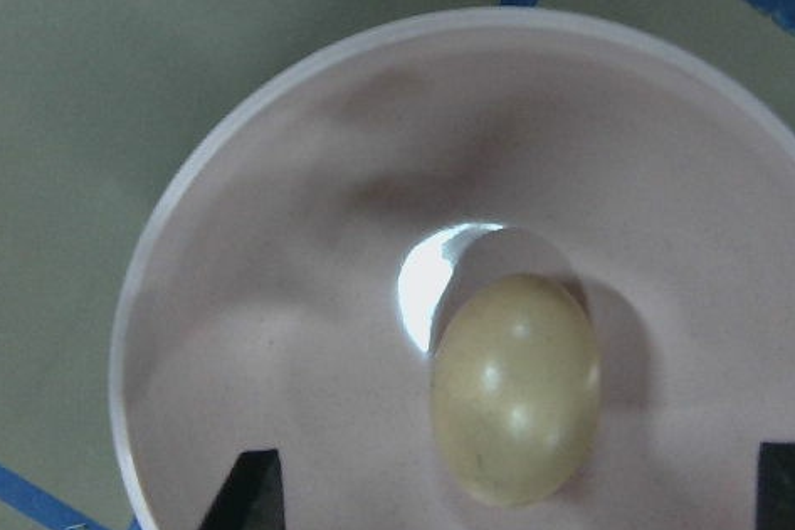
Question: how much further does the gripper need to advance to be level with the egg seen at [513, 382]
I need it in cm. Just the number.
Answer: 2.2

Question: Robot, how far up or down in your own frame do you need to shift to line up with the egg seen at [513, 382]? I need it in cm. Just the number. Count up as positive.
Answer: +1.0

